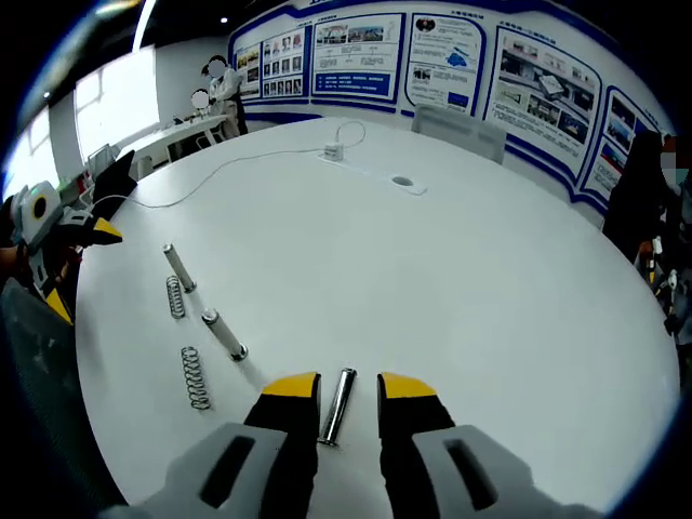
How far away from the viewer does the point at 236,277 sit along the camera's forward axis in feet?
0.71

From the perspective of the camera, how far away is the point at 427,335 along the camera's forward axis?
184 millimetres

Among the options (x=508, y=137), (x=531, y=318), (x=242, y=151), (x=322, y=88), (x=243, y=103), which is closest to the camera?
(x=531, y=318)

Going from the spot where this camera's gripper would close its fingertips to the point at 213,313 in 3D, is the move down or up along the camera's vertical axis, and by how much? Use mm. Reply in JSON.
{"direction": "up", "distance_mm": 33}

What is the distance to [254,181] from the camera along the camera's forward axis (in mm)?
382

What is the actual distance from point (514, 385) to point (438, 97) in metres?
2.20

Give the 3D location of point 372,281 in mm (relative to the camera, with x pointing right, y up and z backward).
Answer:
(22, -14, -225)

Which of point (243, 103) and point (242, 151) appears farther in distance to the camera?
point (243, 103)

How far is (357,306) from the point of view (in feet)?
0.67

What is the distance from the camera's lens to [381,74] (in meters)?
1.63

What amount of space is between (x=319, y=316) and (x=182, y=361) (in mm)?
130

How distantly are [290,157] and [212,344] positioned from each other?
1.499 feet

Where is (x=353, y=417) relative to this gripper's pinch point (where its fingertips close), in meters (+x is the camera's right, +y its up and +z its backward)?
(-0.002, -0.043, -0.008)

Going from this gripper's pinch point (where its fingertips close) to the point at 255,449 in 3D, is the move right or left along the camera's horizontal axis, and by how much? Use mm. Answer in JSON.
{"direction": "left", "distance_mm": 31}

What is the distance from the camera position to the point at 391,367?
0.16 meters

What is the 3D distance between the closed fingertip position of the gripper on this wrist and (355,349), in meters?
0.05

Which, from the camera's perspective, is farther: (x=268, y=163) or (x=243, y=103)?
(x=243, y=103)

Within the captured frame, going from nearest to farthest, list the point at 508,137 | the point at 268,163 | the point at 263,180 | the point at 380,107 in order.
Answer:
the point at 263,180, the point at 268,163, the point at 508,137, the point at 380,107

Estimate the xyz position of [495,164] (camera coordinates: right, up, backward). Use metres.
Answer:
(0.543, 0.382, -0.661)

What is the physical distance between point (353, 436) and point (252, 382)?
0.08 m

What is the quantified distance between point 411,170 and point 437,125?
580 mm

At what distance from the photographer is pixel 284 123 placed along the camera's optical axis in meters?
2.85

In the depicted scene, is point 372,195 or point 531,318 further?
point 372,195

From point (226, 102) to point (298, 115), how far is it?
114.3 centimetres

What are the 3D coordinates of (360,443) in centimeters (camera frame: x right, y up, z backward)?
(0.7, -11.9, -12.0)

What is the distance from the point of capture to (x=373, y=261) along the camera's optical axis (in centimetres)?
24.6

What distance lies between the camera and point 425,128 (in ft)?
2.72
